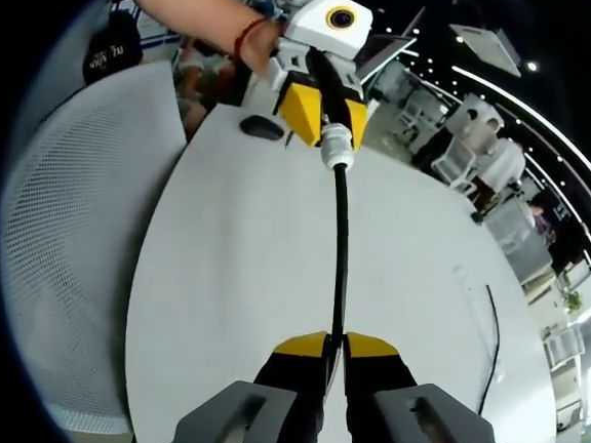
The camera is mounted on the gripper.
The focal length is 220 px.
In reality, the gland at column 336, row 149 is 18 millimetres wide.
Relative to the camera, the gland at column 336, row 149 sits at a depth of 118 millimetres.
